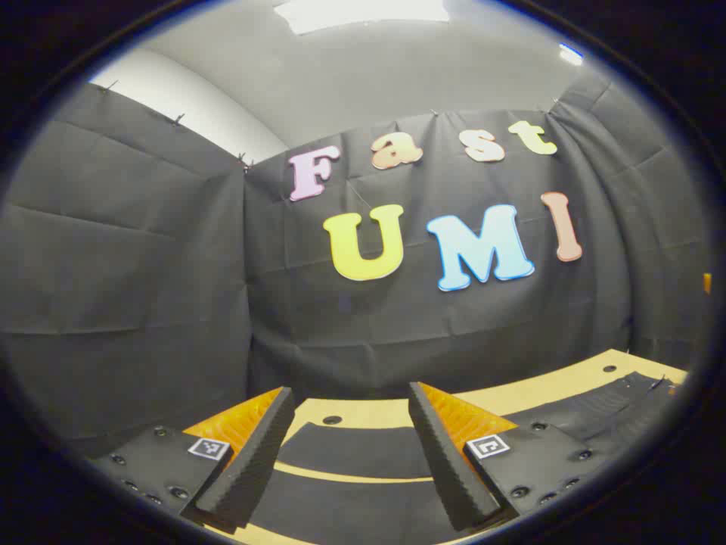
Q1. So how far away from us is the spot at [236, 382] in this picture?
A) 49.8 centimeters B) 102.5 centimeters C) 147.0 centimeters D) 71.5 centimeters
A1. B)

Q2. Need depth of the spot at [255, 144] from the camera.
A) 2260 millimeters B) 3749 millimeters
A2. A)

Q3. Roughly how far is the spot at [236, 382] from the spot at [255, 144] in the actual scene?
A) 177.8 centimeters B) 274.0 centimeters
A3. B)

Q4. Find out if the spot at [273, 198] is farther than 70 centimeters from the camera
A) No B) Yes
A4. B)

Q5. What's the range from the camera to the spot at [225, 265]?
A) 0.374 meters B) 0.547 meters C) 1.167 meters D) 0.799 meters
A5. C)

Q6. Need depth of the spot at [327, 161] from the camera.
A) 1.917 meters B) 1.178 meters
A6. B)

